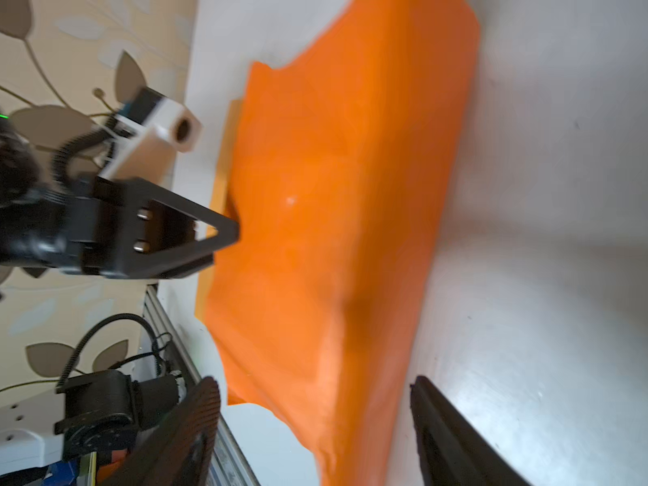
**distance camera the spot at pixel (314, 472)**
approximately 23.3 centimetres

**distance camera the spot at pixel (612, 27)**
approximately 12.2 centimetres

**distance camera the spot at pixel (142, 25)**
approximately 51.0 centimetres

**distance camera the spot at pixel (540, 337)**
approximately 13.5 centimetres

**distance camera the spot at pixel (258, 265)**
approximately 17.3 centimetres

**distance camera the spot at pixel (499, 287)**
approximately 14.6 centimetres

